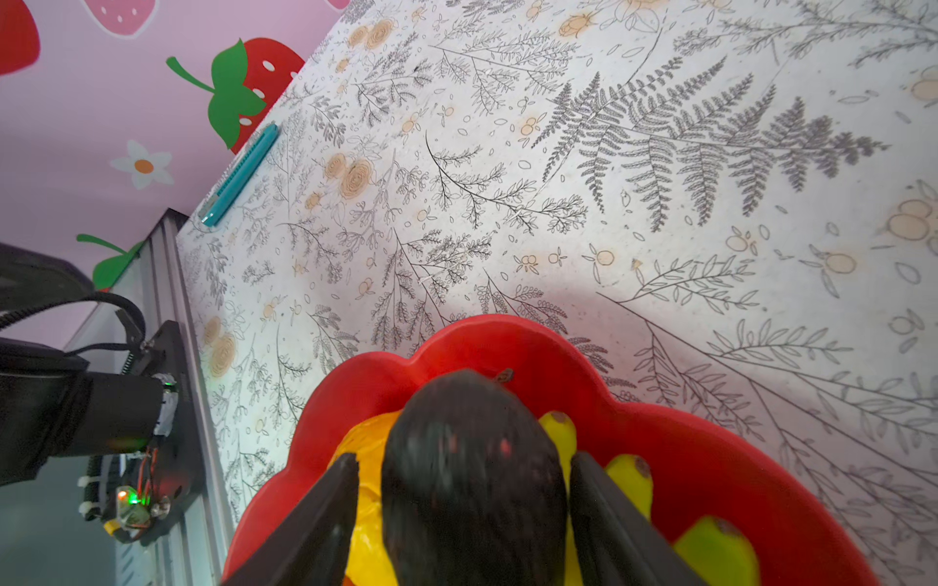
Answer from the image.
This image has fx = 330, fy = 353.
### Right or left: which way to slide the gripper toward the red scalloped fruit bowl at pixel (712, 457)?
right

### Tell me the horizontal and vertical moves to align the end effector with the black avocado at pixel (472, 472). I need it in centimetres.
0.2 cm to the right / 1.4 cm up

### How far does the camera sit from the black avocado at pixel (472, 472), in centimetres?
8.0 cm

